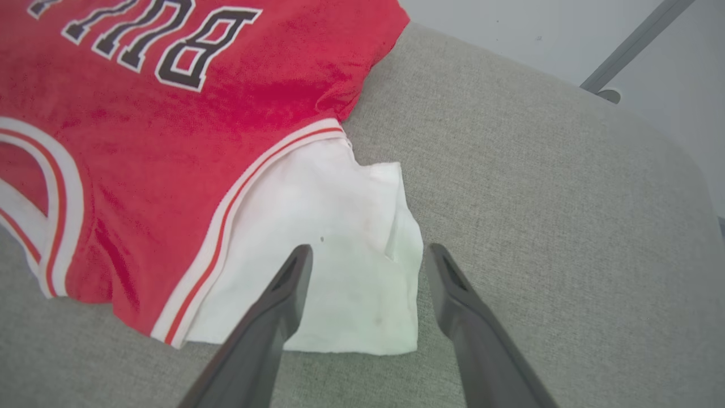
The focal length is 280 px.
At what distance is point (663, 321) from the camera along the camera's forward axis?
193 millimetres

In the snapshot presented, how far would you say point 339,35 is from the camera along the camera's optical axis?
18.2 cm

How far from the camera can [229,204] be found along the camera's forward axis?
165 millimetres

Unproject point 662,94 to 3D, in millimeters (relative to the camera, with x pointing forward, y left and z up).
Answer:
(448, -514, 185)

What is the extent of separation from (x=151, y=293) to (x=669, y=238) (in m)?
0.384

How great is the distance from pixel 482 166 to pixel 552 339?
0.127 m

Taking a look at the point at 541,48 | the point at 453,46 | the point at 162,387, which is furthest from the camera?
the point at 541,48

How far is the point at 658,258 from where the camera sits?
0.214 meters

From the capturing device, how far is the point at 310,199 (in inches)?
6.45

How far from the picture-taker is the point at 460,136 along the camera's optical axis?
226mm

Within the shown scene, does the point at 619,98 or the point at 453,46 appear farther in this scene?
the point at 619,98

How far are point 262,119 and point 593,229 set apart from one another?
0.256 meters

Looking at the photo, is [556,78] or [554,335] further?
[556,78]

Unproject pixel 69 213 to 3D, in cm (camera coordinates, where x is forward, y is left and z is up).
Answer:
(15.3, 16.5, -0.6)

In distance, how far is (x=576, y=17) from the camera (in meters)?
0.362

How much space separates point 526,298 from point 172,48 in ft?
0.897

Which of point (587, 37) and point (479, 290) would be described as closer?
point (479, 290)

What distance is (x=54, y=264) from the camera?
0.479 feet

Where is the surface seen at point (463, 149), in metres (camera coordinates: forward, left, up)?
(0.221, -0.081, 0.042)

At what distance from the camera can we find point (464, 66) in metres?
0.267

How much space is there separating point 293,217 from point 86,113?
0.147 m

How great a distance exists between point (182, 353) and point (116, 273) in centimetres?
5.6

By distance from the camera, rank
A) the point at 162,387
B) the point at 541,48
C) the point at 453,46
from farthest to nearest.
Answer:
1. the point at 541,48
2. the point at 453,46
3. the point at 162,387
